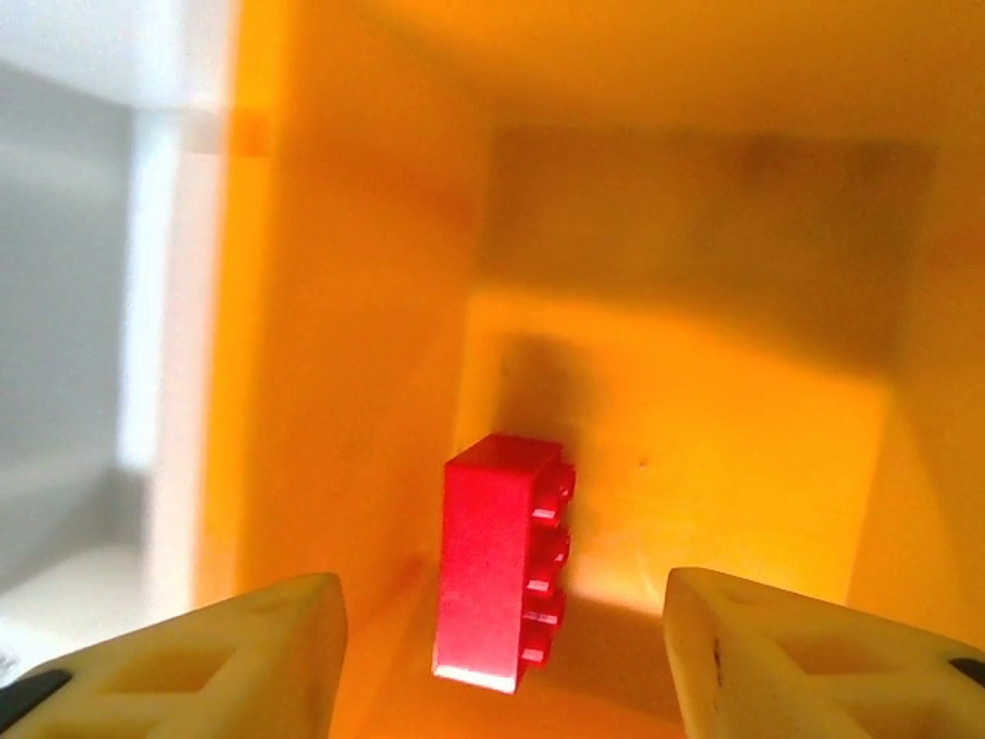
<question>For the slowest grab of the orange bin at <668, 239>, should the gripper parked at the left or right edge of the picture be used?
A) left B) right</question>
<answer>A) left</answer>
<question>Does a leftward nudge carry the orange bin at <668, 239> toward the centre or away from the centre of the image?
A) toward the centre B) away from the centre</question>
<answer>A) toward the centre</answer>
